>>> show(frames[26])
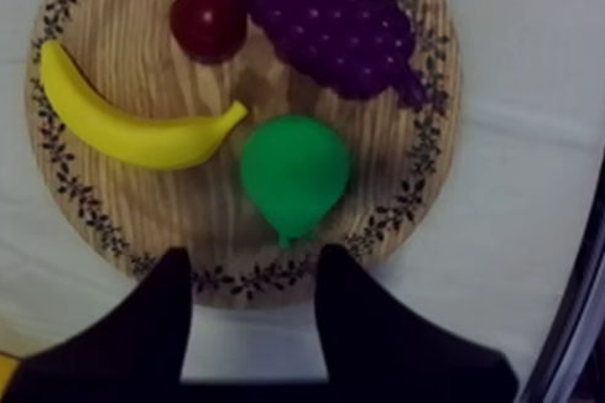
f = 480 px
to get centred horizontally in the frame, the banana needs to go right.
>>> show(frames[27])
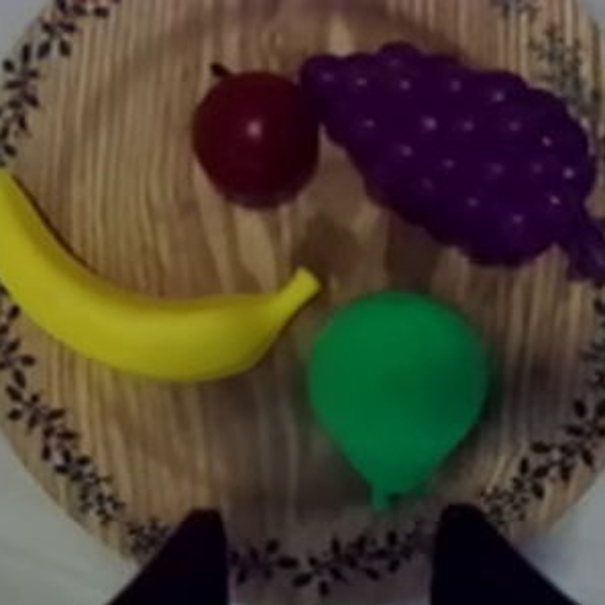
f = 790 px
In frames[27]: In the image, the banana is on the left.
